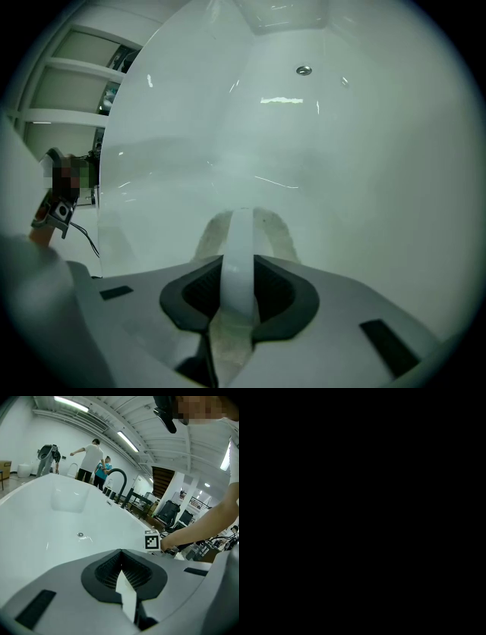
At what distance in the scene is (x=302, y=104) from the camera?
323 millimetres

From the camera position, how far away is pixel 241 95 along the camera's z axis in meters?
0.44
